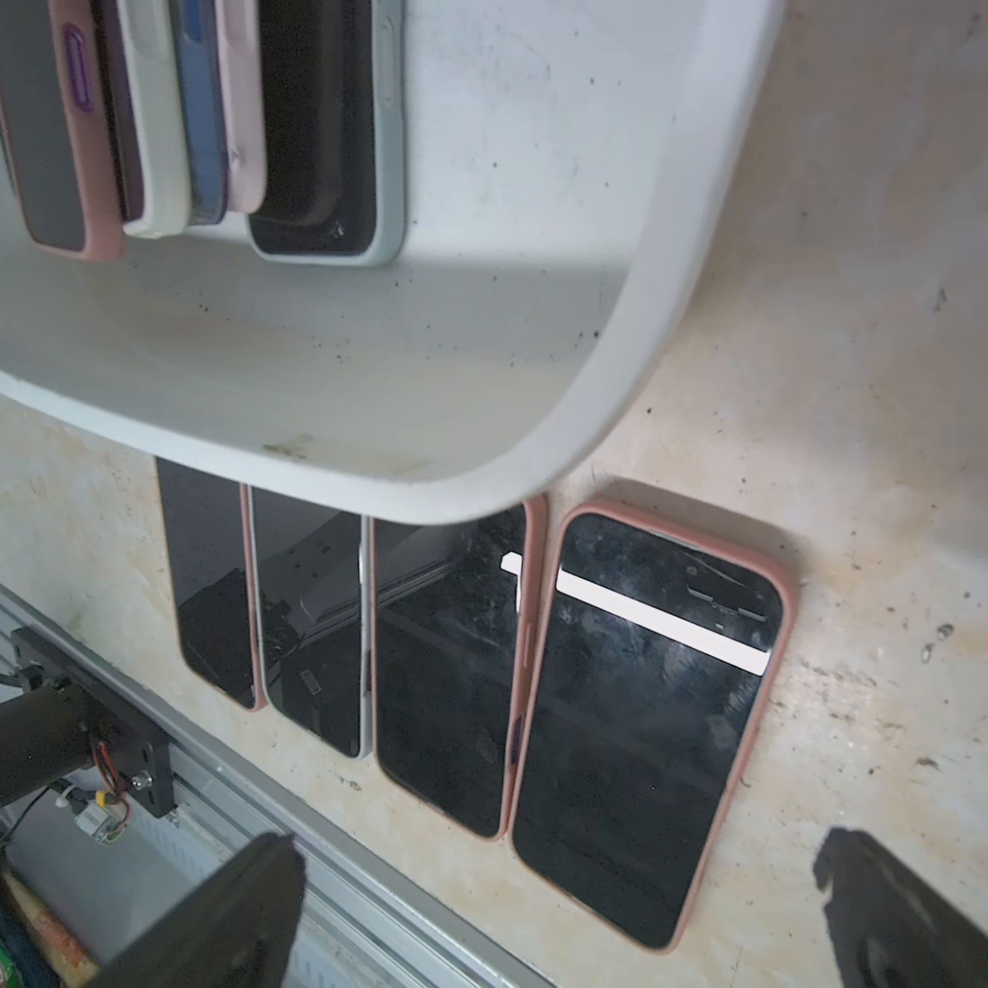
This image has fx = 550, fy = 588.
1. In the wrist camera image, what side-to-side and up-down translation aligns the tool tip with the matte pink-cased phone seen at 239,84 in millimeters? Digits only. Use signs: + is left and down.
[+100, -122]
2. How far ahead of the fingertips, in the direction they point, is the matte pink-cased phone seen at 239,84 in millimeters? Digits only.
141
